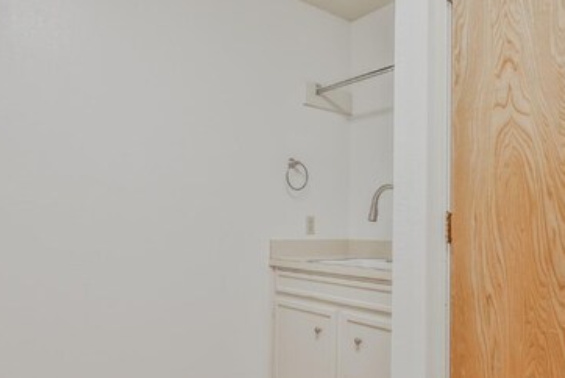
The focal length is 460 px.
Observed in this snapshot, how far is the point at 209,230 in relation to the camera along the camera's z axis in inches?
98.6

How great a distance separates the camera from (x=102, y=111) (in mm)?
2230

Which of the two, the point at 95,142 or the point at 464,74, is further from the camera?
the point at 95,142

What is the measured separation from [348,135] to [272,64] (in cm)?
74

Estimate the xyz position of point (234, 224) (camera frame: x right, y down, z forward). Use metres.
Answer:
(-0.26, 0.20, 2.59)

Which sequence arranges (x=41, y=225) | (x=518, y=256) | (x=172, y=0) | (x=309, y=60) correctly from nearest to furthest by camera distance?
1. (x=518, y=256)
2. (x=41, y=225)
3. (x=172, y=0)
4. (x=309, y=60)

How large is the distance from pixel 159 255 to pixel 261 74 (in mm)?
1212

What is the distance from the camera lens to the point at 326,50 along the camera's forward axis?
3094 mm

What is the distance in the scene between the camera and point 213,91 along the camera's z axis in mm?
2575

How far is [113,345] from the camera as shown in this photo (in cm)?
217

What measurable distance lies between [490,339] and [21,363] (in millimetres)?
1856

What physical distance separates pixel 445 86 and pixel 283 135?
1.47 m

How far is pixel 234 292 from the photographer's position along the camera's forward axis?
101 inches

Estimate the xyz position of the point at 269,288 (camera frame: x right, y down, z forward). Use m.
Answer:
(-0.07, 0.59, 2.70)

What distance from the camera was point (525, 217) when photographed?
4.05 feet

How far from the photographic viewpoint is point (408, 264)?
59.5 inches

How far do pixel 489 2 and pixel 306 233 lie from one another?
1.81 m

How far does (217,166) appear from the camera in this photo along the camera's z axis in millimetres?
2561

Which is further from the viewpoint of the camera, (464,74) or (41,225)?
(41,225)

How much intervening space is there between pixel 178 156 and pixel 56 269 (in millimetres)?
786

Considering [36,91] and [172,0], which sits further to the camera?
[172,0]

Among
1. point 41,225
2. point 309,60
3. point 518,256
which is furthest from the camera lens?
point 309,60

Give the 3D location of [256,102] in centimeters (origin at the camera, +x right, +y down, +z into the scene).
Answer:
(-15, -51, 273)
